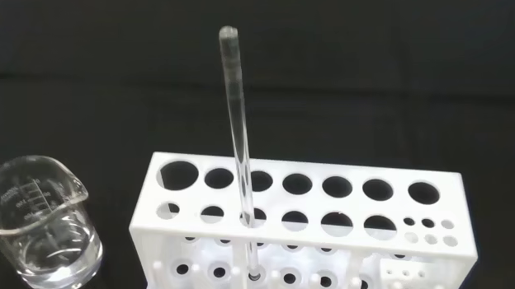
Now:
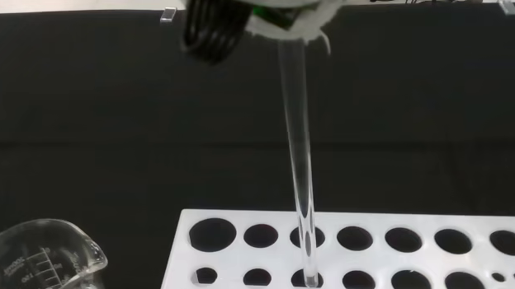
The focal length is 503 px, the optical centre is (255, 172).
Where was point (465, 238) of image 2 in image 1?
[389, 187]
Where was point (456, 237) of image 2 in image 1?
[382, 186]
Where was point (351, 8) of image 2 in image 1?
out of view
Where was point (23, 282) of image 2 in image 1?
[17, 206]
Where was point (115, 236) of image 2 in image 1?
[98, 167]
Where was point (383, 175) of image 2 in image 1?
[343, 122]
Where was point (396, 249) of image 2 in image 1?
[329, 194]
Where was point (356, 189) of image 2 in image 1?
[317, 135]
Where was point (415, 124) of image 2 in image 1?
[380, 74]
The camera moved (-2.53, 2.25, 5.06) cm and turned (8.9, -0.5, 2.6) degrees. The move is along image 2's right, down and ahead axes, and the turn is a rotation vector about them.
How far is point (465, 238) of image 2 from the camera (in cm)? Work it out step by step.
Same point in image 1: (389, 187)
Lens distortion: small
Corrected for the turn = (389, 187) rotated by (-8.9, 0.5, -2.6) degrees = (398, 260)
Shift in x = 398 - 465 = -67 px
Pixels from centre = 398 - 255 = 143 px
Depth = (focal length * move right - pixels from centre * move ahead) / shift = (503 * (-2.53) - 143 * 5.06) / (-67) = (-1272.59 - 723.58) / (-67) = -1996.17 / (-67) = 29.8 cm
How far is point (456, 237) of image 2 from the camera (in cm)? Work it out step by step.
Same point in image 1: (382, 186)
Lens distortion: small
Corrected for the turn = (382, 186) rotated by (-8.9, 0.5, -2.6) degrees = (391, 259)
Shift in x = 391 - 456 = -65 px
Pixels from centre = 391 - 255 = 136 px
Depth = (focal length * move right - pixels from centre * move ahead) / shift = (503 * (-2.53) - 136 * 5.06) / (-65) = (-1272.59 - 688.16) / (-65) = -1960.75 / (-65) = 30.2 cm
